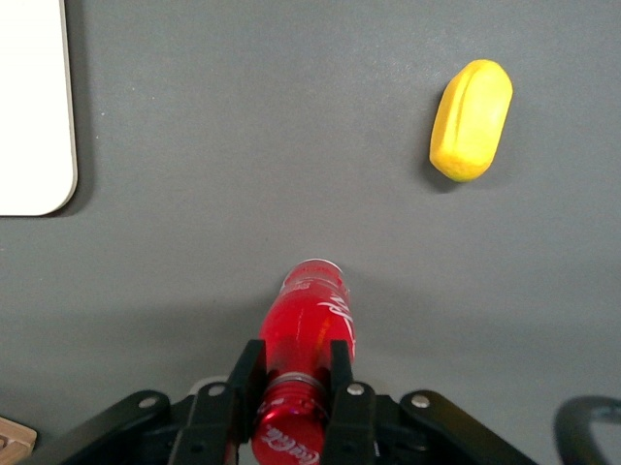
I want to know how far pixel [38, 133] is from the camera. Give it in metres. about 0.290m
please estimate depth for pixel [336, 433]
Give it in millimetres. about 83mm
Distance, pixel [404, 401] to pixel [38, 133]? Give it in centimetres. about 33.0cm
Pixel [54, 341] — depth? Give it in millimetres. about 313mm
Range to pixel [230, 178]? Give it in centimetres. about 29.3cm
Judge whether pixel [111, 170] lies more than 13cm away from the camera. yes
